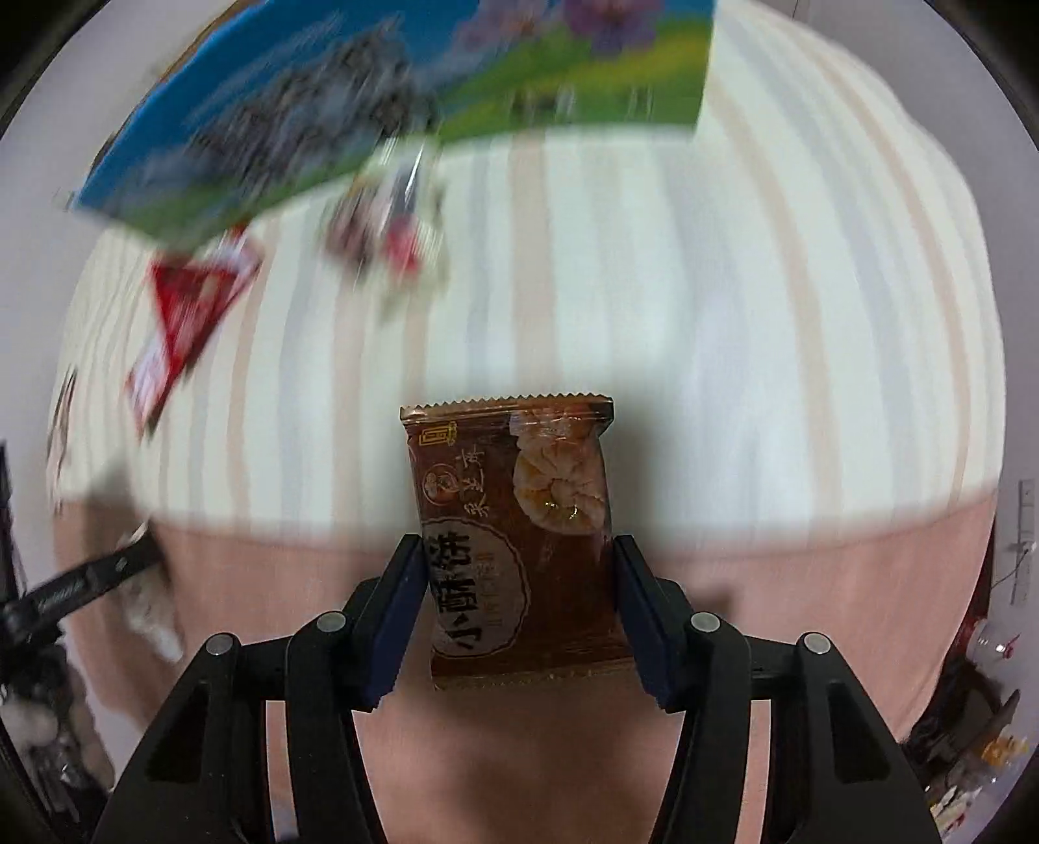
Query: What sign is the striped cream cloth seen at 773,285's horizontal offset from centre if rightward counts as positive, positive or negative?
Result: positive
Query: If the robot turned its wrist camera as little as possible so that the striped cream cloth seen at 773,285 ended up dead centre, would it turn left or right?
Result: right
